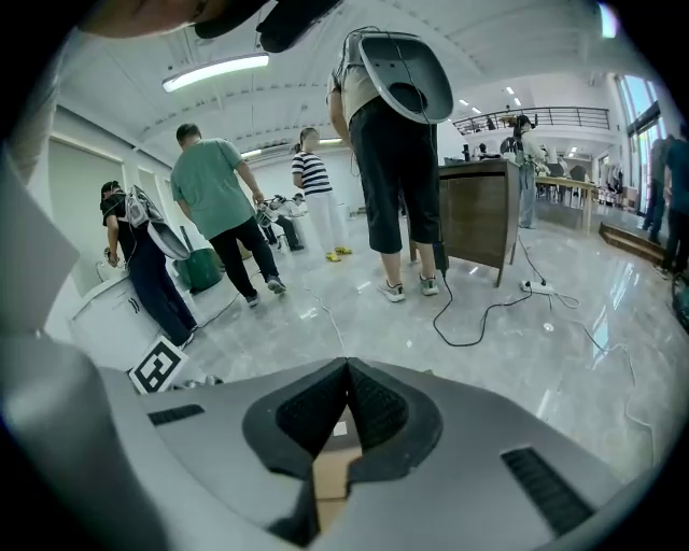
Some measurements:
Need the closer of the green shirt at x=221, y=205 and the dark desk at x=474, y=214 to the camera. The nearer one is the dark desk.
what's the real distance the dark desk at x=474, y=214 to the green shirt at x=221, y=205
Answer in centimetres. Around 164.3 centimetres.
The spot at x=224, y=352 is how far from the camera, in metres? Depth: 0.840 metres.
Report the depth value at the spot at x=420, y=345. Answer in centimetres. Roughly 64.7 centimetres from the viewpoint.
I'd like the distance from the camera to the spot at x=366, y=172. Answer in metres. 0.664 metres, roughly.
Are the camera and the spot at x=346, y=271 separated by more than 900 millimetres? yes
